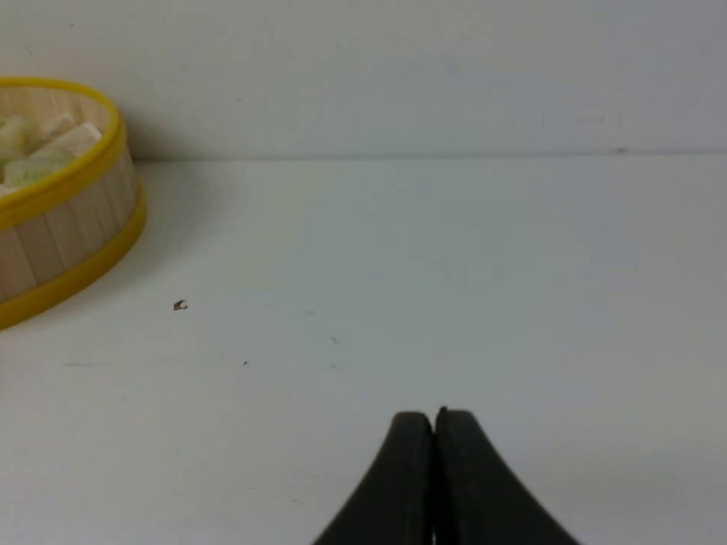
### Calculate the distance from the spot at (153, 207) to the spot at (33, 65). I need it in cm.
16 centimetres.

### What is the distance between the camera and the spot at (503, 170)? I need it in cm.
54 centimetres.

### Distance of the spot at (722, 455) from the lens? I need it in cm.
30 centimetres.

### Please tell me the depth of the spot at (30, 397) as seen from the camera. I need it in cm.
36 centimetres.

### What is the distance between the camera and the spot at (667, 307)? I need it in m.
0.39 metres.

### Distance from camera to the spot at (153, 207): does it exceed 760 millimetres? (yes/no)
No.

